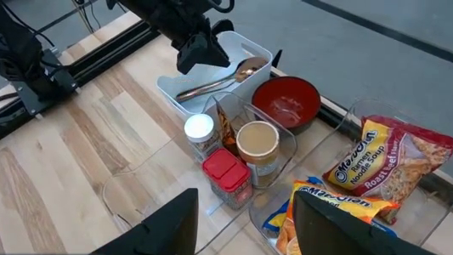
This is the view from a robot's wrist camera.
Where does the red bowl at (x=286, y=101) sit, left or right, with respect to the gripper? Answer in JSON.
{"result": "right"}

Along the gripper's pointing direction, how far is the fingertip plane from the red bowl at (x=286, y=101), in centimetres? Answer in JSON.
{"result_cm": 41}

